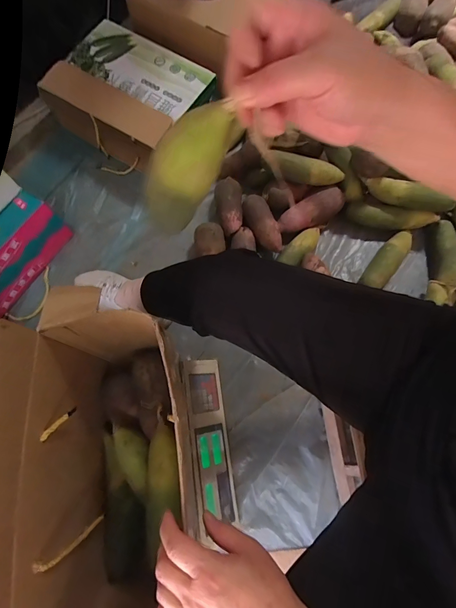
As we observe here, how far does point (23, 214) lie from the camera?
672mm

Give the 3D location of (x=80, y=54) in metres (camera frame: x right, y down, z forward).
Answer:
(-0.385, -0.651, 0.817)

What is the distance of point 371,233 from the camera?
807 mm

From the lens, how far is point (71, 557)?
38.2 cm

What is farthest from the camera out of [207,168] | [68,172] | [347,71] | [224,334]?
[68,172]

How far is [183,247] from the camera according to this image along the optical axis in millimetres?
813

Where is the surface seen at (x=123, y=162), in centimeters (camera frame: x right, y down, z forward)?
(-29.7, -40.4, 89.2)

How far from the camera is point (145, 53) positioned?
0.809 meters

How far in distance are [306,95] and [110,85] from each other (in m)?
0.780

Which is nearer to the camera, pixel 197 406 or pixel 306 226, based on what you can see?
pixel 197 406

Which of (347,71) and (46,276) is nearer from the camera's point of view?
(347,71)

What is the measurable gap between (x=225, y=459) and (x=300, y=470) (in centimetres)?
15.8

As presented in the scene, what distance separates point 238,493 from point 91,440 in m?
0.319

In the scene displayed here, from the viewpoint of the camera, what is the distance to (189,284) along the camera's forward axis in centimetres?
40.2

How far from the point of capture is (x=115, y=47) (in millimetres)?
805

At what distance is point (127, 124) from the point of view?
743 millimetres

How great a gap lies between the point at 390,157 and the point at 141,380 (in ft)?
1.433

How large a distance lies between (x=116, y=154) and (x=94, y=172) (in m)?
0.086

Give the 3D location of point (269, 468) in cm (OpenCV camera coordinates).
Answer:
(8.6, 34.0, 64.8)

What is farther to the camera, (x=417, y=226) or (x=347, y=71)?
(x=417, y=226)

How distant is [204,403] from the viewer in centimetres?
64.2

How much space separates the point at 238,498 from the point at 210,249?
527mm

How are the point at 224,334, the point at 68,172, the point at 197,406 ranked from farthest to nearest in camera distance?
1. the point at 68,172
2. the point at 197,406
3. the point at 224,334
